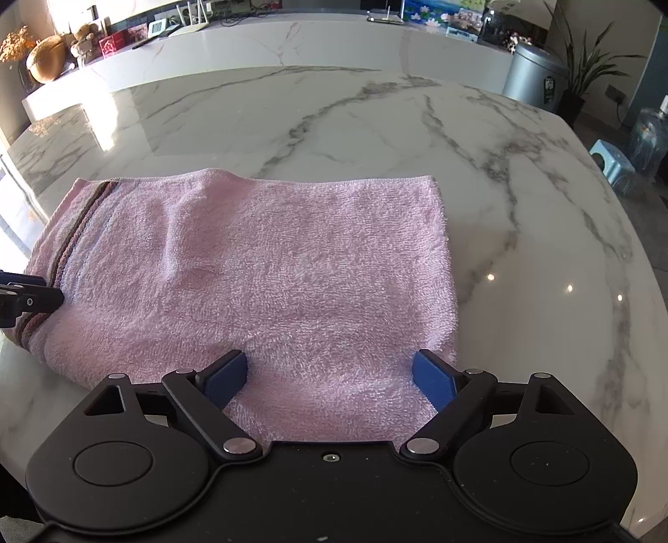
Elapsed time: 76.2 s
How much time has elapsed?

76.2 seconds

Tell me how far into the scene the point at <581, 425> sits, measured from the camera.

0.051 m

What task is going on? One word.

Folding

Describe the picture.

A black gripper with blue pads is at a pink towel lying on a marble-patterned table, with a second gripper at the left edge and a bin and a plant in the background.

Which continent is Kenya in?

Africa

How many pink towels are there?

There is one pink towel.

